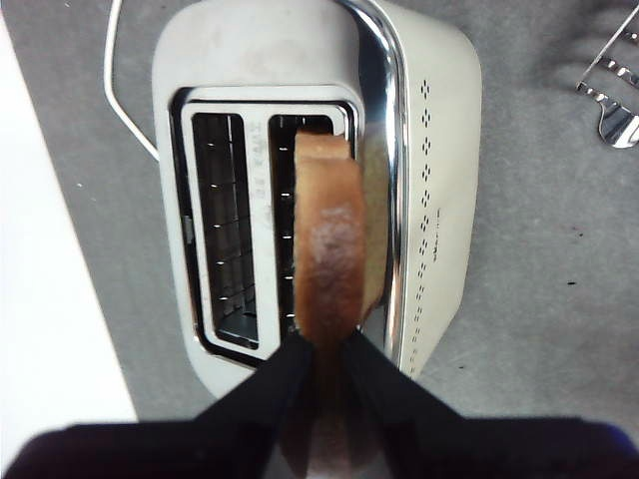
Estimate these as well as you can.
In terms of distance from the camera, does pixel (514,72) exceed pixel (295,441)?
Yes.
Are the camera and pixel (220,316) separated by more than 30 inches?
No.
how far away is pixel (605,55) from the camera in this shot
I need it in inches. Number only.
12
